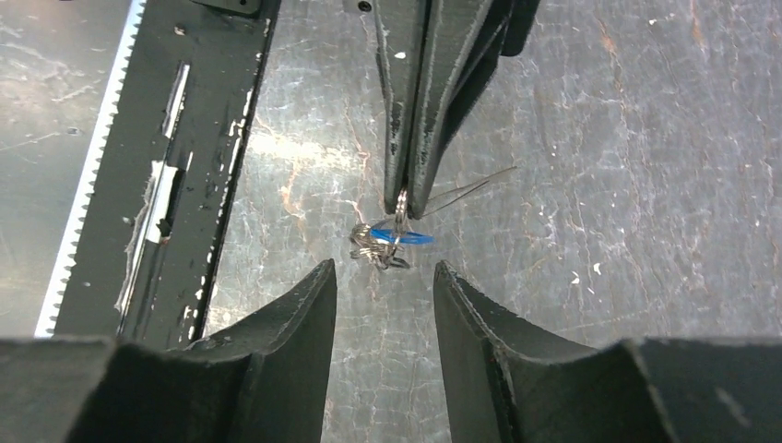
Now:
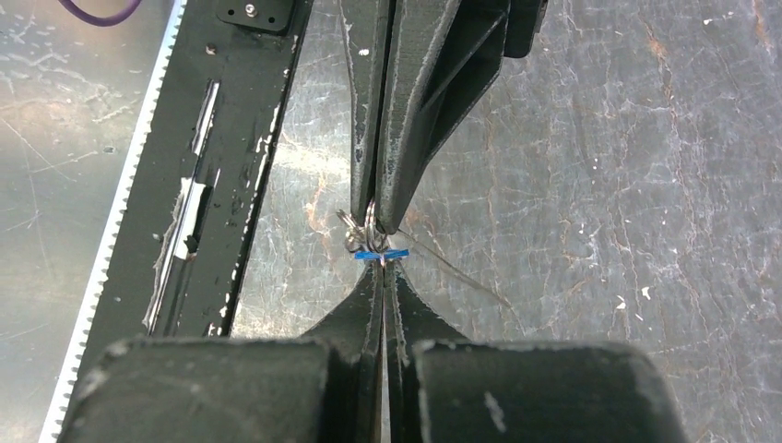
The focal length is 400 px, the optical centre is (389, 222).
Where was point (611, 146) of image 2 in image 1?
[568, 134]
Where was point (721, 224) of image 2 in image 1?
[661, 206]
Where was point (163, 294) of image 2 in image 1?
[136, 278]
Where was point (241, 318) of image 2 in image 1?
[217, 300]
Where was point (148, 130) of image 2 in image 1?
[114, 111]
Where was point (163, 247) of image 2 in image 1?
[135, 231]
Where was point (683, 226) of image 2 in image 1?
[630, 208]
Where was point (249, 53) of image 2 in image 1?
[220, 35]
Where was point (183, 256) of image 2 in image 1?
[156, 239]
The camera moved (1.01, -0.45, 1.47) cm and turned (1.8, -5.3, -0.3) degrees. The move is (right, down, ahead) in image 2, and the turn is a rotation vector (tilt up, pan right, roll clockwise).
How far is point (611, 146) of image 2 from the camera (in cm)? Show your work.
In image 1: (568, 134)
Lens distortion: small
With the camera's turn undone = (568, 134) rotated by (-1.8, 5.3, 0.3) degrees = (614, 144)
Disparity in x = 614 - 611 = 3 px, too small to triangulate
Estimated depth ≈ 36.4 cm
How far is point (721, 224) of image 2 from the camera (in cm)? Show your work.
In image 1: (661, 206)
Lens distortion: small
With the camera's turn undone = (661, 206) rotated by (-1.8, 5.3, 0.3) degrees = (719, 220)
Disparity in y = 220 - 224 = -4 px, too small to triangulate
Estimated depth ≈ 35.4 cm
